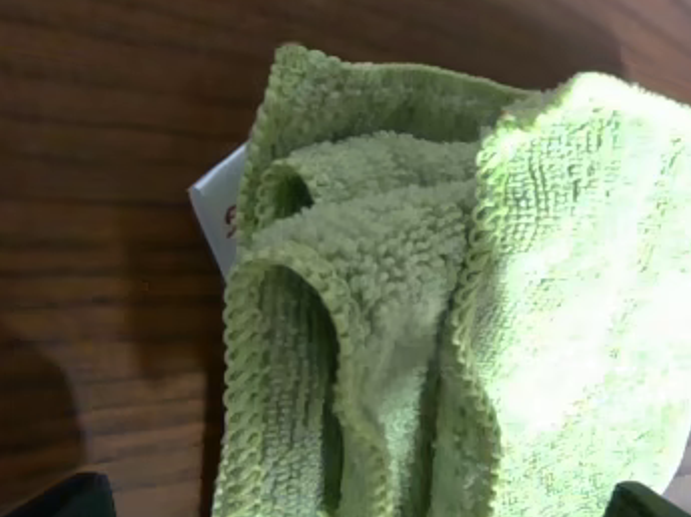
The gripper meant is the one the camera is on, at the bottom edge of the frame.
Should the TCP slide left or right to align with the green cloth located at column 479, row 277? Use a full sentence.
The green cloth located at column 479, row 277 is positioned to the gripper's right.
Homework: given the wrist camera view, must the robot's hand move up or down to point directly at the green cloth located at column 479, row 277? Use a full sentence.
For the jaws to point directly at the green cloth located at column 479, row 277, the camera frame direction is up.
